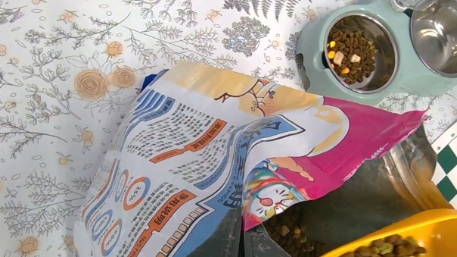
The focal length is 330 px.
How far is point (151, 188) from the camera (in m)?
0.197
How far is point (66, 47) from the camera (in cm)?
40.8
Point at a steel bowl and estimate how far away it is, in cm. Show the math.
Location: (355, 20)
Endpoints: (331, 23), (391, 82)
Apparent size = sqrt((391 - 331)**2 + (82 - 23)**2) = 84 px
Physical size ~ 12.0 cm
Distance = focal length * physical size / apparent size = 330 * 12.0 / 84 = 47.1 cm
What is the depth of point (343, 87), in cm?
44.4
